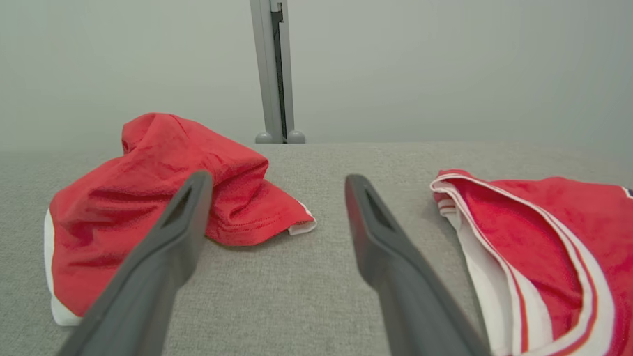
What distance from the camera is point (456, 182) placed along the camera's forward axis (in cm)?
28.6

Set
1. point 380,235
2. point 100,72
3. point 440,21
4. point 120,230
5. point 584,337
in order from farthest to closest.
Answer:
point 100,72
point 440,21
point 120,230
point 584,337
point 380,235

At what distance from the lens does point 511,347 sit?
0.192m

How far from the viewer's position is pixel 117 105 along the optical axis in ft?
2.316

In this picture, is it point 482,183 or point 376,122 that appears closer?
point 482,183

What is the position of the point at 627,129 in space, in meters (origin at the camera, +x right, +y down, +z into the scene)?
(0.588, -0.091, 0.674)

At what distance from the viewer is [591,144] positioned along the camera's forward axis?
697 mm

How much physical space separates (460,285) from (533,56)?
55.0 cm

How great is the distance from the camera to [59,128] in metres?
0.747

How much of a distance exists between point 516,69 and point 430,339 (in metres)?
0.694

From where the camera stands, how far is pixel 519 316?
0.642 feet

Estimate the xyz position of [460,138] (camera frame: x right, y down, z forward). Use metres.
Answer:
(0.288, -0.080, 0.712)

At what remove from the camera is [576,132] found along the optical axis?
0.686 m

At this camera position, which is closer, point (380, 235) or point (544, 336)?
point (380, 235)

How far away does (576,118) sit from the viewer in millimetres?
671

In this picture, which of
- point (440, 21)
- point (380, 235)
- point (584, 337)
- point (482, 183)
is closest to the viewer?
point (380, 235)

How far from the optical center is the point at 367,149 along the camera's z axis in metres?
0.422

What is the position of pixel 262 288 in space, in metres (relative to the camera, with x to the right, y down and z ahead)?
(-0.037, 0.076, 0.234)

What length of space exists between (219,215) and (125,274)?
191 mm

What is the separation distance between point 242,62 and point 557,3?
544 mm

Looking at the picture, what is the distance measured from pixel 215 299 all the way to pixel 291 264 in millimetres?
59

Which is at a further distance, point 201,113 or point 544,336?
point 201,113
